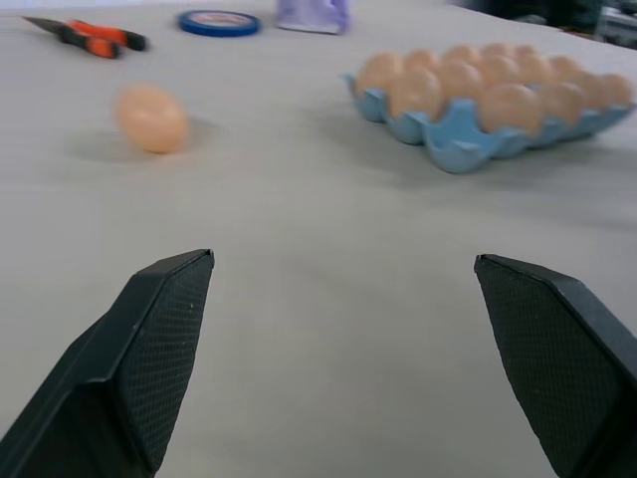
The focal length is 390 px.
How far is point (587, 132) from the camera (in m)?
0.33
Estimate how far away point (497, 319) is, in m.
0.09
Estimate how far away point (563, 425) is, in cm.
6.7
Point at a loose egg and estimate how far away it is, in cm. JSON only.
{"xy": [151, 118], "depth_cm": 24.7}
